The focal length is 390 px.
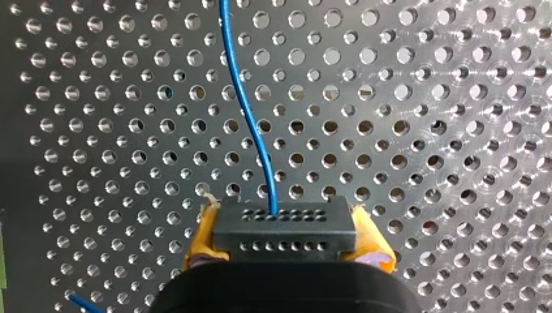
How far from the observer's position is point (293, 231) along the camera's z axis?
0.355 feet

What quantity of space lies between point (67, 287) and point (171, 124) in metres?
0.142

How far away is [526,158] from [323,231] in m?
0.172

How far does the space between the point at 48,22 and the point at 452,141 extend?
24.9 centimetres

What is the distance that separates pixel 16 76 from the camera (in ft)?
0.808

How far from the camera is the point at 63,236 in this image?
268 millimetres

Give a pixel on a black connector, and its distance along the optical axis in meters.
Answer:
(284, 226), 0.111 meters

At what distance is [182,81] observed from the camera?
23.5 cm

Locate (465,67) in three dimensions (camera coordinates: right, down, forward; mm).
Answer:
(103, -55, 215)

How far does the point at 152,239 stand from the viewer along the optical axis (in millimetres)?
260

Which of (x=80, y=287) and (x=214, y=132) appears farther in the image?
(x=80, y=287)

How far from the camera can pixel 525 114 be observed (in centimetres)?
21.7

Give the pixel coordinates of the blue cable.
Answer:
[245,98]

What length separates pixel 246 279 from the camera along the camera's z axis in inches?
3.10

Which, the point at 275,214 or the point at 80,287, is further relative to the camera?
the point at 80,287

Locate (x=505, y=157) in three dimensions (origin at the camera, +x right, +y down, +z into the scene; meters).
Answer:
(0.129, -0.006, 0.223)

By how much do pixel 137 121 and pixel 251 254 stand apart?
0.167 m

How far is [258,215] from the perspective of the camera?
116 mm
